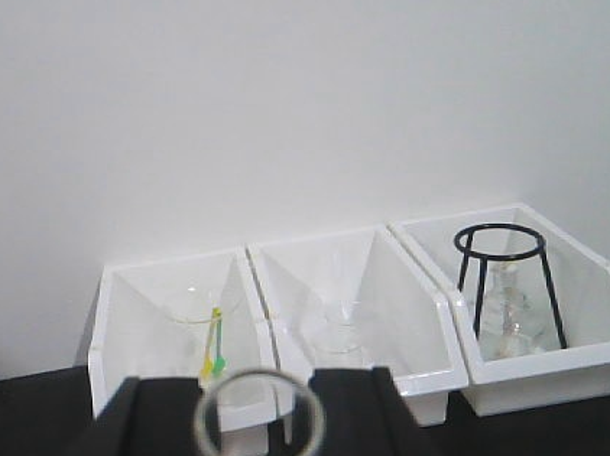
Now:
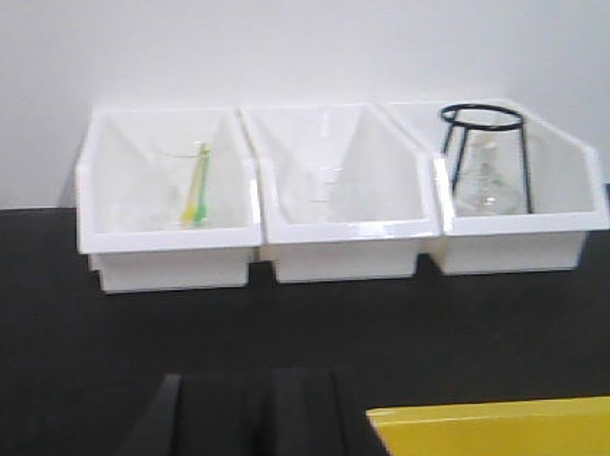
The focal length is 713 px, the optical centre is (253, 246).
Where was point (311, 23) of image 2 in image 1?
[309, 159]
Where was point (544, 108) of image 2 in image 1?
[559, 216]
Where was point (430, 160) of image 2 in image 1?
[450, 304]
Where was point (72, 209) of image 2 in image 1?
[88, 374]
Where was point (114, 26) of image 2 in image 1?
[113, 188]
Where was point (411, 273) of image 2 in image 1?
[442, 420]
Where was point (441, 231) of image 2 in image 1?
[469, 381]
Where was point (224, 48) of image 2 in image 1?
[225, 193]
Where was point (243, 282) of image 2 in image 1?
[264, 451]
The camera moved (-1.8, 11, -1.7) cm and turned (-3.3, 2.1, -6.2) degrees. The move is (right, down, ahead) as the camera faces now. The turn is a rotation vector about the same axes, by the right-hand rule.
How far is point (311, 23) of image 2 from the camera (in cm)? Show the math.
Match in image 1: (309, 159)
Lens distortion: small
Corrected for the turn = (309, 159) rotated by (3.3, -2.1, 6.2) degrees = (295, 123)
Disparity in y = 123 - 23 = 100 px
Pixels from centre = 123 - 246 = -123 px
Depth = (focal length * move down - pixels from centre * move ahead) / disparity = (713 * 11 - (-123) * (-1.7)) / 100 = (7843 - 209.1) / 100 = 7633.9 / 100 = 76.3 cm
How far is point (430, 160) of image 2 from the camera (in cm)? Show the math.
Match in image 1: (450, 304)
Lens distortion: small
Corrected for the turn = (450, 304) rotated by (3.3, -2.1, 6.2) degrees = (416, 282)
Disparity in y = 282 - 160 = 122 px
Pixels from centre = 282 - 246 = 36 px
Depth = (focal length * move down - pixels from centre * move ahead) / disparity = (713 * 11 - 36 * (-1.7)) / 122 = (7843 - (-61.2)) / 122 = 7904.2 / 122 = 64.8 cm
